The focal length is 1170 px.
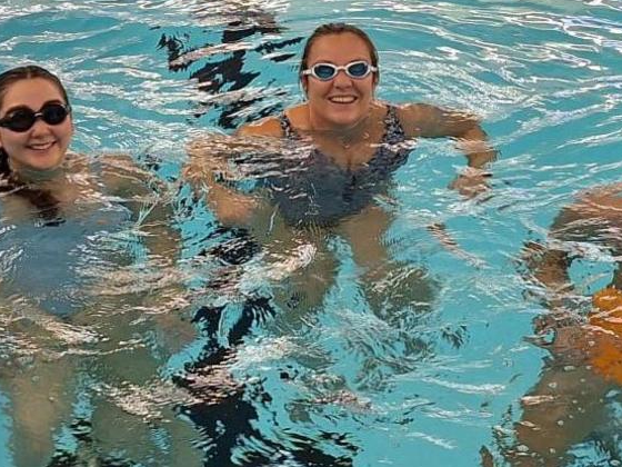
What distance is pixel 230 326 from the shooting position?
4198 millimetres

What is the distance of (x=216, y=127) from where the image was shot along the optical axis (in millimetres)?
5978

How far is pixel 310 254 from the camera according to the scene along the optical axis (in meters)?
4.58

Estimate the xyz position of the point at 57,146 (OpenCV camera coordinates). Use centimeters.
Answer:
(-97, -33, 463)

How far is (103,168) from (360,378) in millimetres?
1648

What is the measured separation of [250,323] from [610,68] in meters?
3.30

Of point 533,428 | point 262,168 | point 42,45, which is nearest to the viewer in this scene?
point 533,428

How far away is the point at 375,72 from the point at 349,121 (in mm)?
240

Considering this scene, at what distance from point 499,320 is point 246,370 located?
3.00 ft

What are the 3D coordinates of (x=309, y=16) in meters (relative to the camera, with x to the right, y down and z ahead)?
(-0.01, -1.41, 7.71)

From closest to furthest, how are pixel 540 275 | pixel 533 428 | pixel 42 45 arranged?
pixel 533 428, pixel 540 275, pixel 42 45

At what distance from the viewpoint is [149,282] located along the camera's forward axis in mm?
4370

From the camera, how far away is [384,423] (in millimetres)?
3708

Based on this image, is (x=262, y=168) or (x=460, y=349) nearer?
(x=460, y=349)

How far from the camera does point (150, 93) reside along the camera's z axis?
649 cm

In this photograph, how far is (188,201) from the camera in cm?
498

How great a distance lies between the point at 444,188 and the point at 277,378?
1531mm

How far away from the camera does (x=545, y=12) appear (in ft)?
24.4

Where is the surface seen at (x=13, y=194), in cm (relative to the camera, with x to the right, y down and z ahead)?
(-116, -15, 471)

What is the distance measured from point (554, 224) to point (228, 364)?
4.78ft

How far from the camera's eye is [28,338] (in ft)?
13.3

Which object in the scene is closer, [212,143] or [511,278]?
[511,278]

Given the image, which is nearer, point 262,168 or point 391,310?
point 391,310
